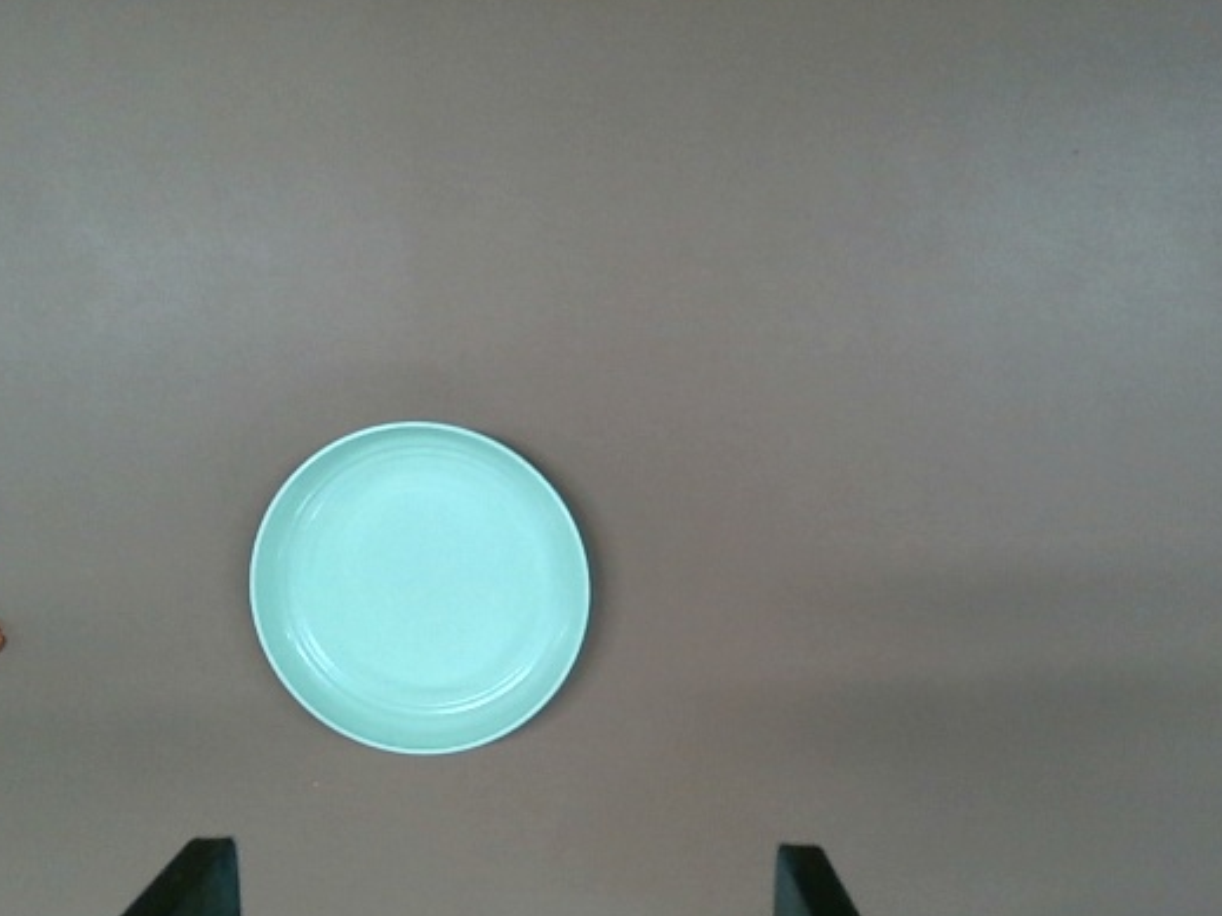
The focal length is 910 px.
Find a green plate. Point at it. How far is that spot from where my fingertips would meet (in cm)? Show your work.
Where the fingertips would meet: pixel (515, 865), depth ≈ 16.4 cm
Green plate: pixel (417, 587), depth ≈ 55.2 cm
Forward = object depth - fingertip depth = 55.2 - 16.4 = 38.8 cm
Right of the fingertips ≈ -8.5 cm
Down from the fingertips ≈ -2.7 cm
Straight-line distance = √(forward² + right² + down²) = √(38.8² + (-8.5)² + (-2.7)²) = 39.8 cm
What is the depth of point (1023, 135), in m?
0.506
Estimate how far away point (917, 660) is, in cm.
55.7
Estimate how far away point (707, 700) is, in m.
0.564
